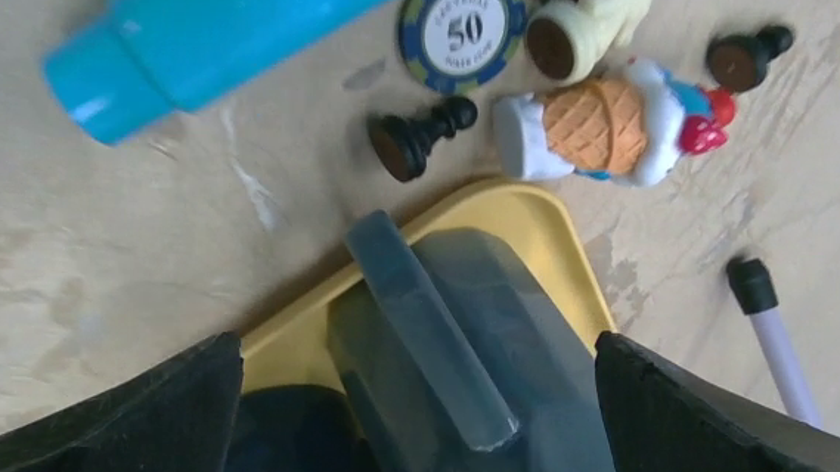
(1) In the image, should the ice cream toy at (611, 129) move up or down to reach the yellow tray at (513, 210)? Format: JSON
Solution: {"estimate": "down"}
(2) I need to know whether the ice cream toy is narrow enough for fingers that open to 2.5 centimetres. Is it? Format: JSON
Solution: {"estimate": false}
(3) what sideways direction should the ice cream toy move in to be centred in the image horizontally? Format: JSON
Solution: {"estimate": "left"}
